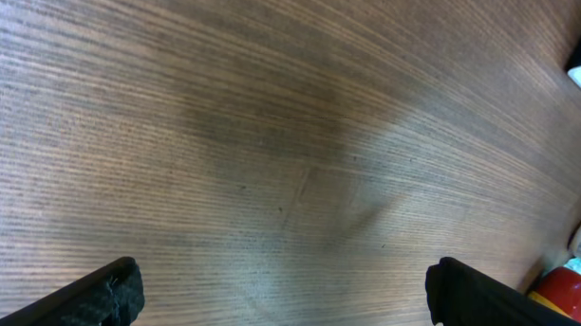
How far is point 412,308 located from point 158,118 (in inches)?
10.16

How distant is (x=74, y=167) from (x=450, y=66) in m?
0.194

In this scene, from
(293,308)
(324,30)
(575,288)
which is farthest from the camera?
(575,288)

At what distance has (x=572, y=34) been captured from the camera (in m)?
0.231

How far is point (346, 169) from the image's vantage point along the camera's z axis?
0.170 metres

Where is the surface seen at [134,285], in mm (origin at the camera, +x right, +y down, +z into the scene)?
(-47, 37, 92)

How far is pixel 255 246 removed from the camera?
15.9 cm

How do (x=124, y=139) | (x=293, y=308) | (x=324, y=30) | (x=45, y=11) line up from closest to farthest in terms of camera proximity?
(x=45, y=11) < (x=124, y=139) < (x=324, y=30) < (x=293, y=308)

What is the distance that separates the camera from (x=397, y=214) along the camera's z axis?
0.206 meters

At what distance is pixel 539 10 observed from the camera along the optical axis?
202 millimetres

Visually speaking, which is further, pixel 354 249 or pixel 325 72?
pixel 354 249

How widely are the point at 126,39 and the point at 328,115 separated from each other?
0.090m

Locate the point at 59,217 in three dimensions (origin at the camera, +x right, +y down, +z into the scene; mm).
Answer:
(-84, 20, 111)

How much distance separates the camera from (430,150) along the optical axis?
0.651ft

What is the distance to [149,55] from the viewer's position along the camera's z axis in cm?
10.7

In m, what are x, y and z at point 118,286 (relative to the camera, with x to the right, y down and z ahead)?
(-0.047, 0.034, 0.083)

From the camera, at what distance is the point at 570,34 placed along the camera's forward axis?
0.229 meters

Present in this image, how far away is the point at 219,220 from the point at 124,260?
2.24 inches

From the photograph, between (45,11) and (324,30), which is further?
(324,30)

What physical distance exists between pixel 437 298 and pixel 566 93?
0.882 ft

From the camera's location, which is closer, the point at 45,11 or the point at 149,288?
the point at 45,11

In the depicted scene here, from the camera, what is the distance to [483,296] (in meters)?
0.072
